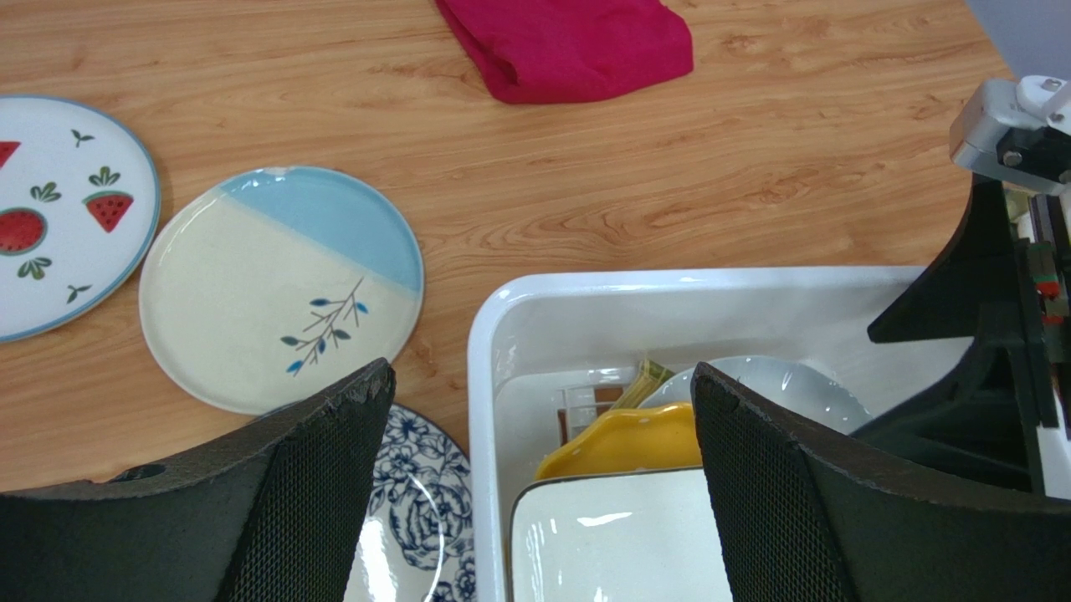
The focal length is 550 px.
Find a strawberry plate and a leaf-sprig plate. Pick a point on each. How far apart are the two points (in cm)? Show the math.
Strawberry plate: pixel (57, 214), depth ≈ 41.6 cm
Leaf-sprig plate: pixel (271, 295), depth ≈ 42.3 cm
Difference in the image plane ≈ 17.5 cm
Depth difference = 42.3 − 41.6 = 0.7 cm
Distance = √(difference in the image plane² + depth difference²) = √(17.5² + 0.7²) = 17.5 cm
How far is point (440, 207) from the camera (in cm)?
48.1
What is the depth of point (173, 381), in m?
0.385
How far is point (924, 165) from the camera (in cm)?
59.6
